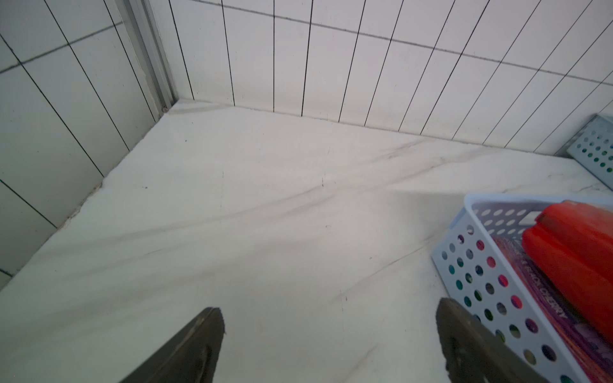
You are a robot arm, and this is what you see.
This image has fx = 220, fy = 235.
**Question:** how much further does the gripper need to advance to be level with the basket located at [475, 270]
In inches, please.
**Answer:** ~3.2 in.

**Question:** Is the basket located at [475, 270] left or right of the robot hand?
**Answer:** Right.

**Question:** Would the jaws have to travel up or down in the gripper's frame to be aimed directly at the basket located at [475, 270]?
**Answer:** Down.

